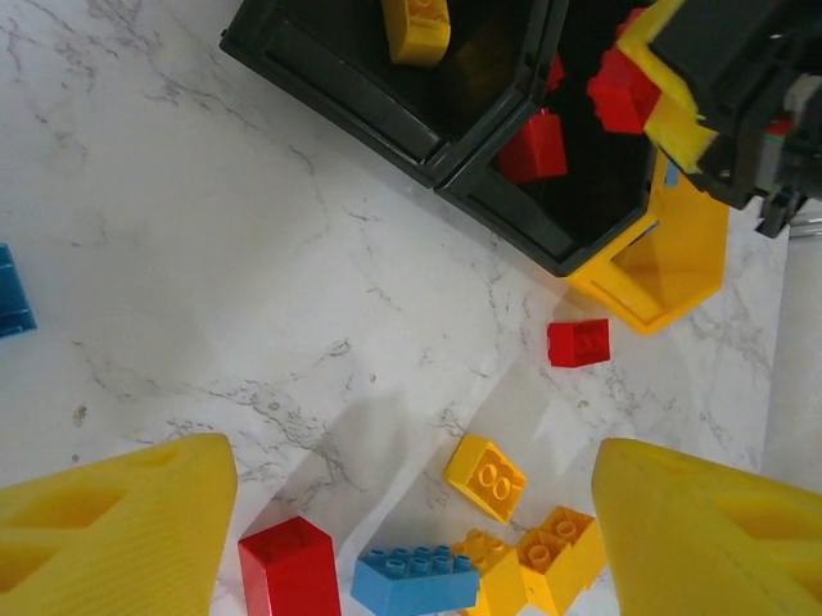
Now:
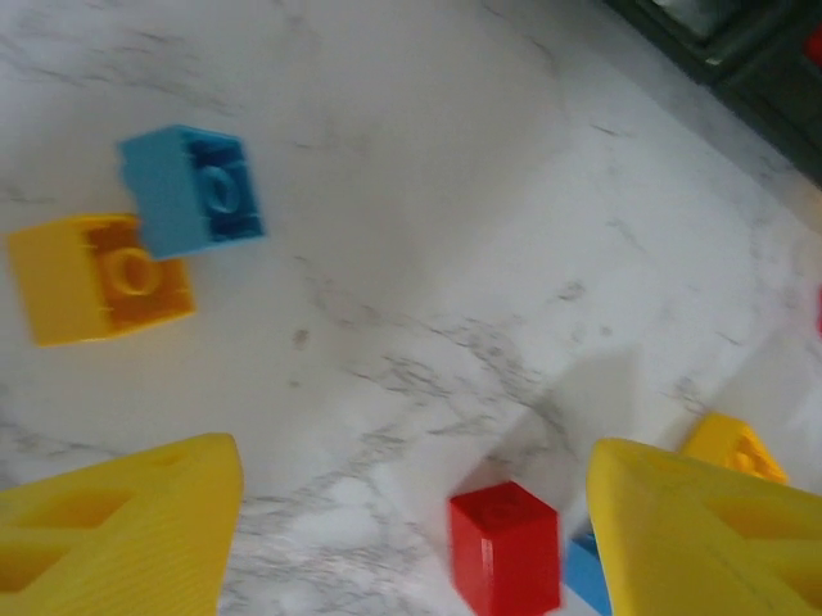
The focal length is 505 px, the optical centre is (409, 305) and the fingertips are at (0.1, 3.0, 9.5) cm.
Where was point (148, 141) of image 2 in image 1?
out of view
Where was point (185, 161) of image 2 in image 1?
out of view
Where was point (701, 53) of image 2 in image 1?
[421, 166]
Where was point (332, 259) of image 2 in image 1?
[109, 342]
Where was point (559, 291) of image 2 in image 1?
[329, 350]
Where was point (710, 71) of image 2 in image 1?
[430, 178]
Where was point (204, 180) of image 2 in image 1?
out of view
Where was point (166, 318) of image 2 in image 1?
out of view
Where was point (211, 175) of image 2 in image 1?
out of view
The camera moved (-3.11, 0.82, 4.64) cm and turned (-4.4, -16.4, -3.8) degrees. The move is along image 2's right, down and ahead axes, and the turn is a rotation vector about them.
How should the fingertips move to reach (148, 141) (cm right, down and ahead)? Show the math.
Match in image 1: out of view, so can't triangulate
Depth ≈ 13.1 cm
Right of the camera = (x - centre x) × depth / focal length = (148 - 409) × 13.1 / 505 = -6.8 cm
Down from the camera = (y - centre y) × depth / focal length = (141 - 305) × 13.1 / 505 = -4.3 cm
From the fingertips = (right, down, depth) - fingertips = (-6.8, -4.3, 13.1) - (0.1, 3.0, 9.5) = (-6.9, -7.3, 3.6) cm
Would the fingertips close on that exact spot? no
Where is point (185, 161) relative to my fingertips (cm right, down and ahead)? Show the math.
Match in image 1: out of view, so can't triangulate
Depth ≈ 12.8 cm
Right of the camera = (x - centre x) × depth / focal length = (185 - 409) × 12.8 / 505 = -5.7 cm
Down from the camera = (y - centre y) × depth / focal length = (161 - 305) × 12.8 / 505 = -3.6 cm
From the fingertips = (right, down, depth) - fingertips = (-5.7, -3.6, 12.8) - (0.1, 3.0, 9.5) = (-5.8, -6.6, 3.3) cm
Would the fingertips close on that exact spot? no
